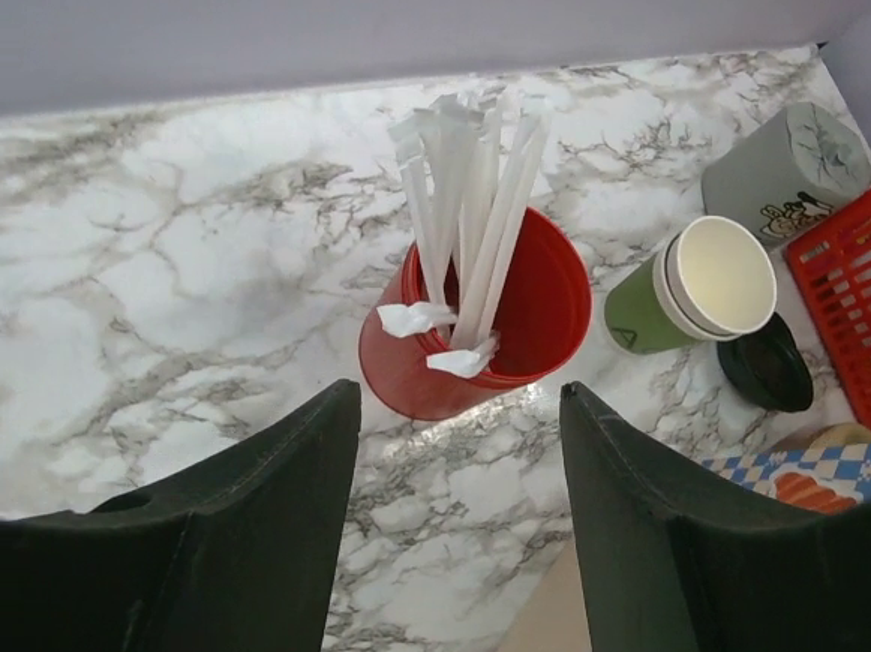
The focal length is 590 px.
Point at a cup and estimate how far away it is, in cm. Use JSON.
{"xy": [705, 288], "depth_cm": 40.9}
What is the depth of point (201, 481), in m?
0.08
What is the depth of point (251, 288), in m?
0.42
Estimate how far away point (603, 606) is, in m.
0.09
